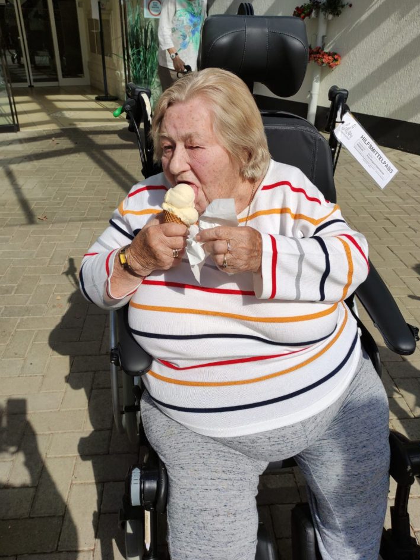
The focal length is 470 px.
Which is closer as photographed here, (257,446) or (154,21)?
(257,446)

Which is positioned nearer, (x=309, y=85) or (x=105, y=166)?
(x=105, y=166)

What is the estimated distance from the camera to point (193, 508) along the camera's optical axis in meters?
1.39

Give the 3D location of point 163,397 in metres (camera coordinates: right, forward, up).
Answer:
(-0.16, 1.58, -0.40)

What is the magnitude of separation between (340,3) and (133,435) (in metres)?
7.47

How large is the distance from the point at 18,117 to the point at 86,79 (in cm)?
384

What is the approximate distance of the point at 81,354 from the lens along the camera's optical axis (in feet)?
9.77

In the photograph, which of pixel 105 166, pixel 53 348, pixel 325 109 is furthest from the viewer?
pixel 325 109

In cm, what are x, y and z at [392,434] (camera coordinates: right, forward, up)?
(65, 166, -55)

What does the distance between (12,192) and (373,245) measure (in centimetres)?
414

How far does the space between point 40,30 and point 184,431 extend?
40.4 ft

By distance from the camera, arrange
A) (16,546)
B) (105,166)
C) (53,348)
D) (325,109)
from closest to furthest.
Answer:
(16,546), (53,348), (105,166), (325,109)

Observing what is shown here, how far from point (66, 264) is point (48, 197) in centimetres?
178

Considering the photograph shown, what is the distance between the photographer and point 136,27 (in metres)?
8.94

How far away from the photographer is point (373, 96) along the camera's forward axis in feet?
23.6

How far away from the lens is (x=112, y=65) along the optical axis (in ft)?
33.8

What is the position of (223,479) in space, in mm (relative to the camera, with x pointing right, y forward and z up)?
(40, 1436, -611)

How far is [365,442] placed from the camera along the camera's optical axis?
60.5 inches

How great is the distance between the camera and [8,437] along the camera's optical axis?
2.41 meters

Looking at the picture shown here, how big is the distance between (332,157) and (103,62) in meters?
9.16

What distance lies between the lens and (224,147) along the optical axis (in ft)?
4.86

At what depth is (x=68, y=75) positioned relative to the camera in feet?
39.0

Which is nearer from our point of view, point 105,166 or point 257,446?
point 257,446
